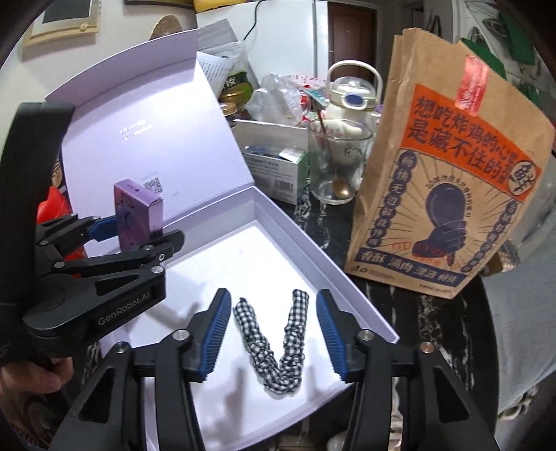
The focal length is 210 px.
**Checking: how far is the spoon at (340, 188) from my camera right now (millimetres)?**
300 mm

**Quick one: depth of the white gift box at (306, 239) (millimetres)?**
195 mm

**How distant is the black-and-white checked scrunchie at (294, 345) from the brown paper bag at (448, 180) (millimetres)?**
174 mm

